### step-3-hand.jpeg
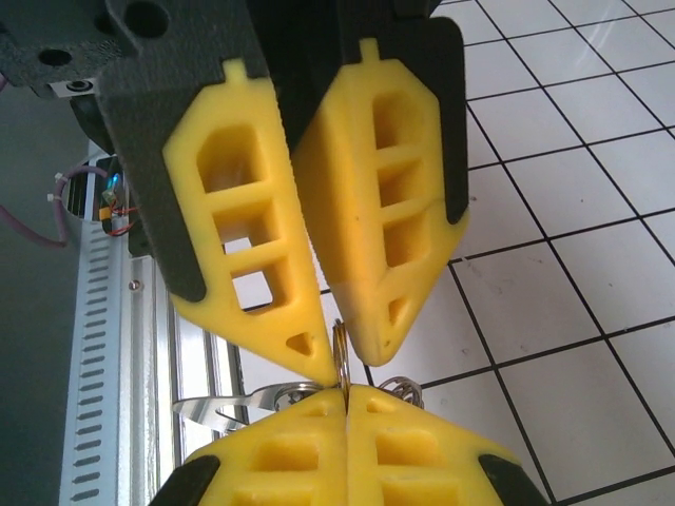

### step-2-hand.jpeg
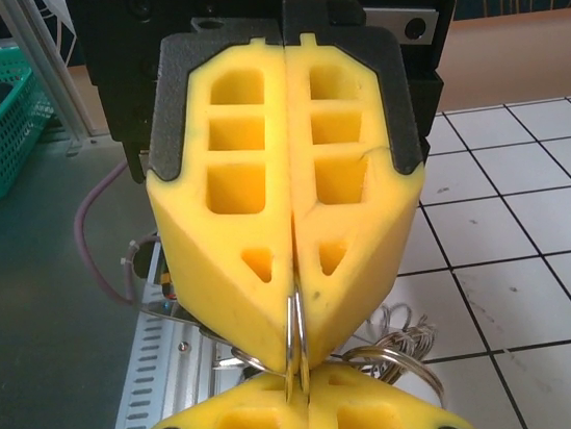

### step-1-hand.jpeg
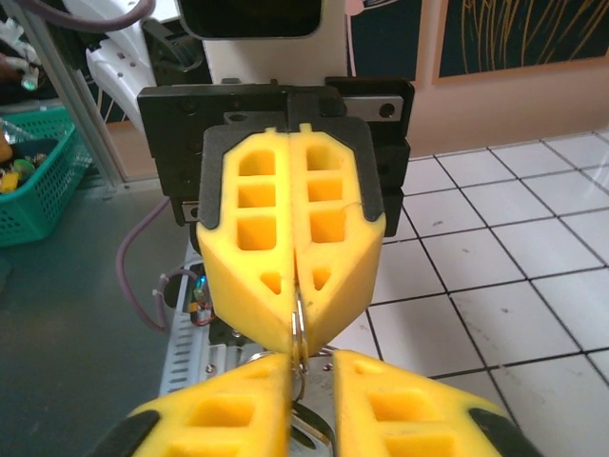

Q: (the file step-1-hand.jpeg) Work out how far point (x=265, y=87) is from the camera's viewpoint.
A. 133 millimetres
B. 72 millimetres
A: A
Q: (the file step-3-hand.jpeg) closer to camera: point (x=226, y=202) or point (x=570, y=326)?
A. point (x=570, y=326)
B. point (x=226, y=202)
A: B
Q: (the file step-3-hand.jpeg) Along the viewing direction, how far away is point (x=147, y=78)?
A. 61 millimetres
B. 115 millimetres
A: A
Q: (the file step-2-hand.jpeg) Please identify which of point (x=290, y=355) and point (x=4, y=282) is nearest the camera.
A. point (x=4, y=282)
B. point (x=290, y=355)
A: B
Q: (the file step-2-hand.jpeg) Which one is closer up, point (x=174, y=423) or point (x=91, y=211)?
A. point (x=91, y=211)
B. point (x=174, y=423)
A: B
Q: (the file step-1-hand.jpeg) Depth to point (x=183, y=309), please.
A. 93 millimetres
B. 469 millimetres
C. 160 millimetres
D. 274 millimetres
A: B
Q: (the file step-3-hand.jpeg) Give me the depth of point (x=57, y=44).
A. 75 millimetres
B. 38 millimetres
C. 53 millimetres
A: A
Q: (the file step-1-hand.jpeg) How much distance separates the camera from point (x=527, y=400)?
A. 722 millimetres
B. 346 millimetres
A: B
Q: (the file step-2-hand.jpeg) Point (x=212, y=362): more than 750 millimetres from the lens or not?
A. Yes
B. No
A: B
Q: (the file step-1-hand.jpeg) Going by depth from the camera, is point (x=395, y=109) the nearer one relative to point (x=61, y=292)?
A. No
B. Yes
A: B
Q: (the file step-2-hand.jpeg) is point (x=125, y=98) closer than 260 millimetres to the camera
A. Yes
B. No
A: A
